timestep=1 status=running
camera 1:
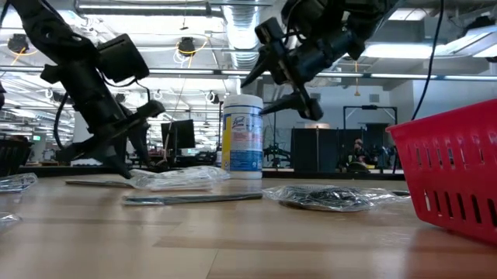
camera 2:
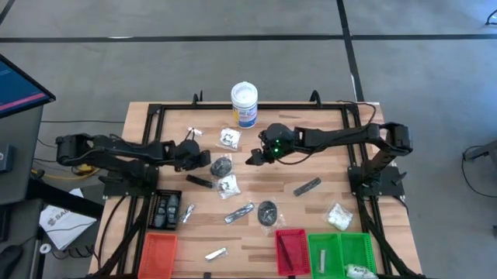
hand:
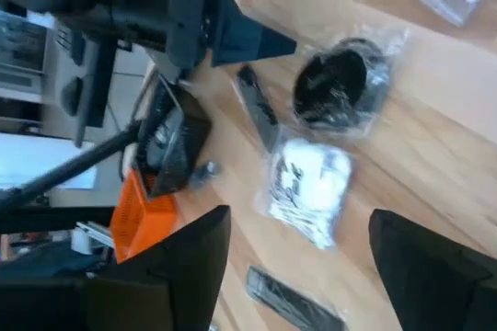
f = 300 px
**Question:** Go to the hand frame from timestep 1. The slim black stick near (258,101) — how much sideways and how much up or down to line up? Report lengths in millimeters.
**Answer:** left 27 millimetres; up 5 millimetres

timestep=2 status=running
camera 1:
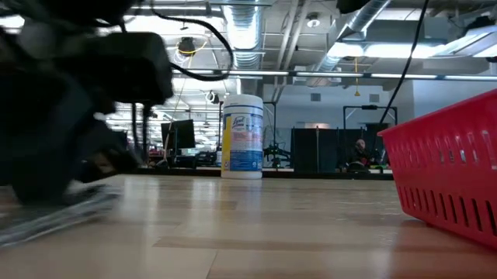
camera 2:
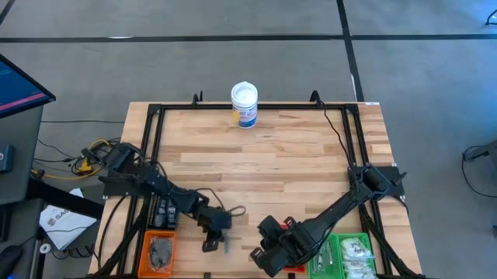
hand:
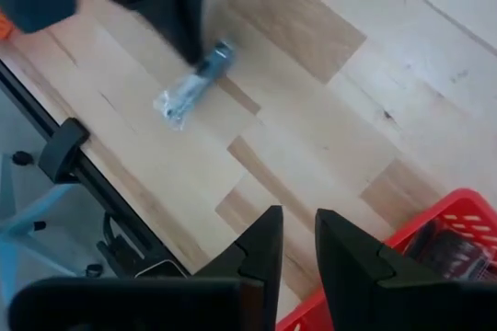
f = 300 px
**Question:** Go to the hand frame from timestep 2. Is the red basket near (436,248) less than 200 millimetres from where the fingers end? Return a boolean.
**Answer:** true

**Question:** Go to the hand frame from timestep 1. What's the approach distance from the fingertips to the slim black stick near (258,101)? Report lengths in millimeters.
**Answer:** 250 millimetres

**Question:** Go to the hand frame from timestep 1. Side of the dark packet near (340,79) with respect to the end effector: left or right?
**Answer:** right

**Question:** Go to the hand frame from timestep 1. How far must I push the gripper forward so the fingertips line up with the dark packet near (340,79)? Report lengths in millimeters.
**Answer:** 161 millimetres

